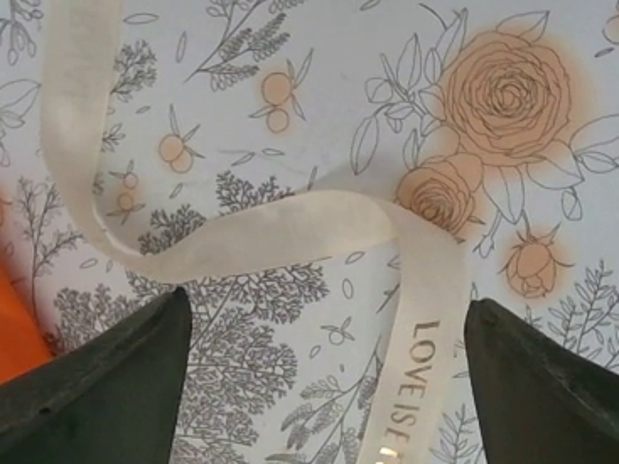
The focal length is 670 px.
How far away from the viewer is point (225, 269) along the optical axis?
25.5cm

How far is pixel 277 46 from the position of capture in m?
0.227

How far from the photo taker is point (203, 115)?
0.795 feet

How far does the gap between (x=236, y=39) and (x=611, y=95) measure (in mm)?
125

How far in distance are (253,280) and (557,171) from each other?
0.380ft

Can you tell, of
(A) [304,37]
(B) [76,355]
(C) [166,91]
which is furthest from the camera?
(C) [166,91]

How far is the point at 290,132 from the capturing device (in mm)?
234

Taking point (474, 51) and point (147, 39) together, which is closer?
point (474, 51)

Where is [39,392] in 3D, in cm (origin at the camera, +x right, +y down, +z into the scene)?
(-3.7, 2.2, 9.1)

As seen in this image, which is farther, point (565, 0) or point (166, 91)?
point (166, 91)

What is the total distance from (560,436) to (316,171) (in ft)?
0.519

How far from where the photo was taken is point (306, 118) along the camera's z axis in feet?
0.758

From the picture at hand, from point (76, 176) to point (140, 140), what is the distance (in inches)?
1.32

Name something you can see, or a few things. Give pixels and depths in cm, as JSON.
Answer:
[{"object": "ribbon", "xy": [390, 399], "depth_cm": 24.8}]

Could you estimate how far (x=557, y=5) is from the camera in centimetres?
19.8

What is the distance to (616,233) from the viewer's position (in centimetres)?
20.9

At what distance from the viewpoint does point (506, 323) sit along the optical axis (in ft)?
0.401

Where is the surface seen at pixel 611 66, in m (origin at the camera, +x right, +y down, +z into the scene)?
(0.092, -0.050, 0.197)
